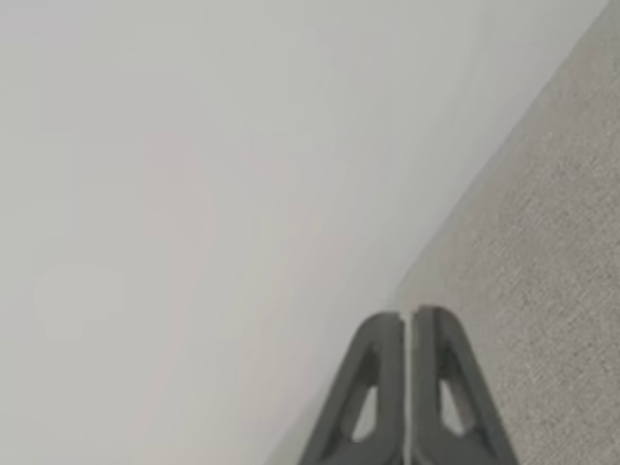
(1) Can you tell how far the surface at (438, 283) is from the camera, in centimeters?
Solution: 43.1 centimeters
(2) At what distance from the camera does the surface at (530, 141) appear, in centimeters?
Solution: 39.1 centimeters
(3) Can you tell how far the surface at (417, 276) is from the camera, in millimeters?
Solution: 472 millimeters
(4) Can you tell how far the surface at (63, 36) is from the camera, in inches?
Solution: 16.5 inches
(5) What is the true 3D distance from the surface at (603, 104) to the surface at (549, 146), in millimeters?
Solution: 39 millimeters
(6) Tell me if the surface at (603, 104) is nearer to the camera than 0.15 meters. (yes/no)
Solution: no
